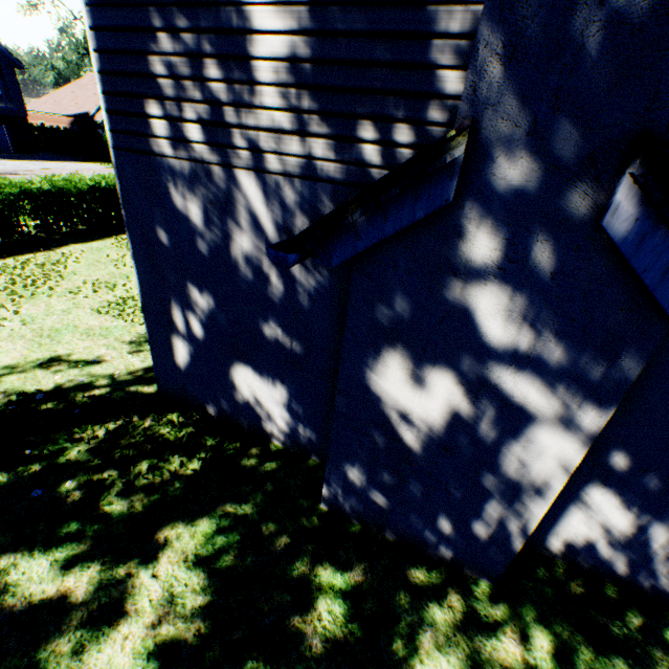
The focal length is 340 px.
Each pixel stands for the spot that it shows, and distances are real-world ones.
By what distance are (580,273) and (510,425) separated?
4.11 ft

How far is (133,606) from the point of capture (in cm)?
304

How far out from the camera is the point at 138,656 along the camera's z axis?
9.05ft

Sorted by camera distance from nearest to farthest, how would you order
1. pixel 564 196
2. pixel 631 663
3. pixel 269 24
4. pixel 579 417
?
pixel 564 196, pixel 579 417, pixel 269 24, pixel 631 663

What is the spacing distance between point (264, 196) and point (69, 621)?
164 inches

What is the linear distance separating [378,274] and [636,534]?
12.0ft

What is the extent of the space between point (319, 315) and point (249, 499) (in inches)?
94.6

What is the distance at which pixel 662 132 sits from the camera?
166 cm

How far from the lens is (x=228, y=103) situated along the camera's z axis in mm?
3004

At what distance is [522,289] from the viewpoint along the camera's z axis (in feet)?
7.20

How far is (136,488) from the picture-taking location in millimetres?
4020

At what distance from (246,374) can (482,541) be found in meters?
3.23

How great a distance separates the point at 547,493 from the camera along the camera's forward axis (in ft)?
9.14

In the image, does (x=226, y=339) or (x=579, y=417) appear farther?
(x=226, y=339)

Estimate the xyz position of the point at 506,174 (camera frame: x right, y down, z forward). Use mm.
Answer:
(1009, -940, 1969)

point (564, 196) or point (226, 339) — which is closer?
point (564, 196)

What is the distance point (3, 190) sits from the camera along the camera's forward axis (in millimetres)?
10018

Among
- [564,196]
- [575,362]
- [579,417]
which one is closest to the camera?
[564,196]

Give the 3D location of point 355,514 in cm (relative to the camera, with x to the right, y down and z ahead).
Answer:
(24, 208, 387)

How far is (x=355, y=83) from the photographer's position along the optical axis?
2.57 metres

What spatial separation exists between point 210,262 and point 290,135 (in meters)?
1.66

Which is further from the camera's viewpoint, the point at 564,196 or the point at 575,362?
the point at 575,362

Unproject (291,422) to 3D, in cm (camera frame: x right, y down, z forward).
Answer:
(-58, 119, 451)
